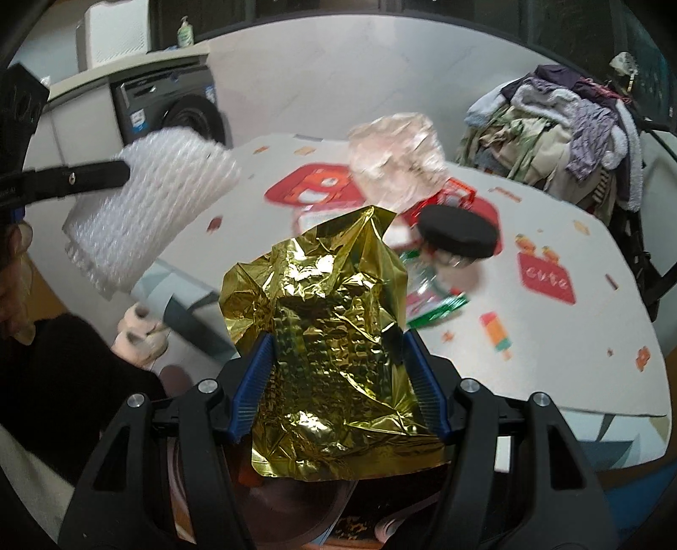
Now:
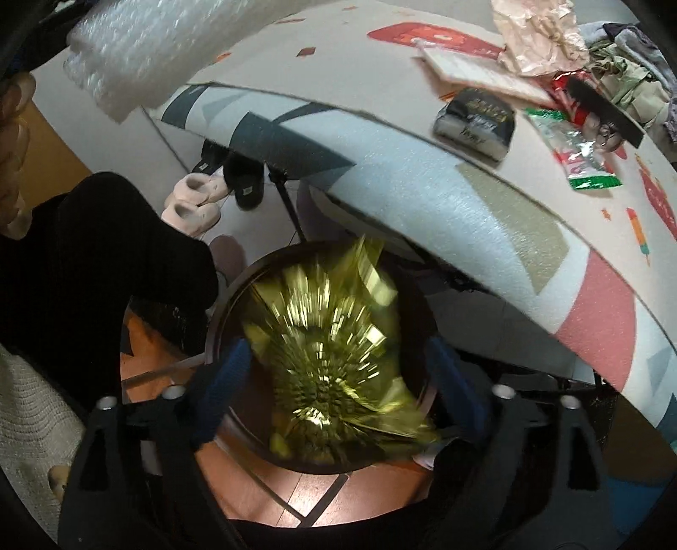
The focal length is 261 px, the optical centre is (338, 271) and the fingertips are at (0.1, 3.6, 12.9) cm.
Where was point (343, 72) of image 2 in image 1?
[235, 253]
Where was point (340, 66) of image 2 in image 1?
[234, 246]
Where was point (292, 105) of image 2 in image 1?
[199, 293]
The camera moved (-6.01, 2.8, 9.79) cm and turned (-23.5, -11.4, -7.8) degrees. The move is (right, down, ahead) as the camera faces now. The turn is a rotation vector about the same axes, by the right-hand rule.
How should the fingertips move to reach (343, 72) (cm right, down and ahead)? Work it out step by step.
In image 1: (235, 253)
Lens distortion: too large to triangulate
Depth ≈ 19.2 cm
Right of the camera ≈ 0.4 cm
Down from the camera ≈ -18.7 cm
Offset = (right, down, depth) − fingertips = (0.4, -18.7, 19.2) − (0.1, 3.6, 12.9) = (0.3, -22.3, 6.3) cm
Would the fingertips close on that exact spot? no
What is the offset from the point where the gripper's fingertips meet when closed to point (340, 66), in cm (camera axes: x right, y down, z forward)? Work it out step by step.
In image 1: (234, 246)
Lens distortion: too large to triangulate
Depth ≈ 19.9 cm
Right of the camera ≈ 0.1 cm
Down from the camera ≈ -20.2 cm
Offset = (right, down, depth) − fingertips = (0.1, -20.2, 19.9) − (0.1, 3.6, 12.9) = (0.0, -23.8, 7.0) cm
Would the fingertips close on that exact spot? no
